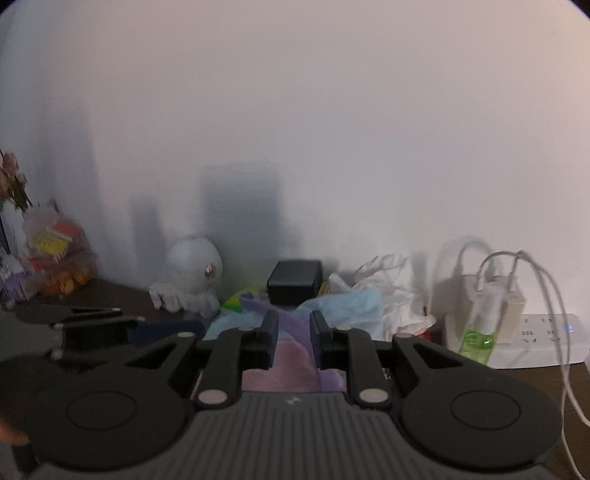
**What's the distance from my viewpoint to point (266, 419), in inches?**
Depth: 1.9 inches.

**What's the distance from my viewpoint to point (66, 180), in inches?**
Depth: 20.4 inches.

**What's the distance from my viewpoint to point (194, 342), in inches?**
Depth: 3.2 inches.

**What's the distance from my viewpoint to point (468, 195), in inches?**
Depth: 9.6 inches.

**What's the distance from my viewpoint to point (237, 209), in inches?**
Depth: 14.1 inches.

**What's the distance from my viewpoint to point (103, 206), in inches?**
Depth: 19.0 inches.

